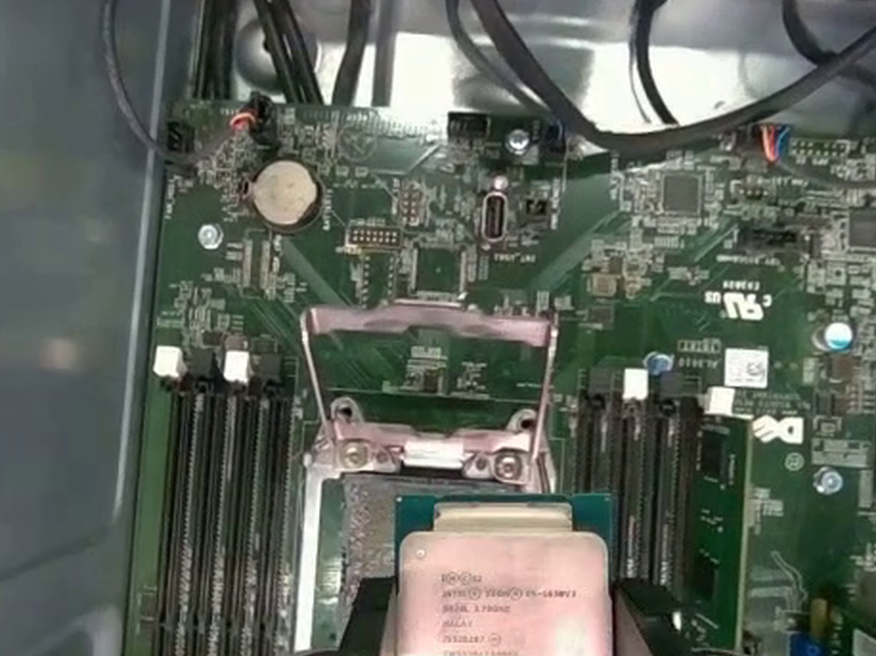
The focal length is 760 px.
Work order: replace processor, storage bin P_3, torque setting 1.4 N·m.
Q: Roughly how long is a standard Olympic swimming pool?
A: A standard Olympic swimming pool is 50 metres long.
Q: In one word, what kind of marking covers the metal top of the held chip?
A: Text
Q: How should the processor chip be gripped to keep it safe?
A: By its edges, avoiding the contacts underneath.
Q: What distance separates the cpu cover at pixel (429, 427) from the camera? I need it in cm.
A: 23.3 centimeters.
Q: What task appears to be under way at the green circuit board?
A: A processor is being held over its socket, either to be installed or removed.
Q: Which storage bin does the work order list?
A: Bin P_3
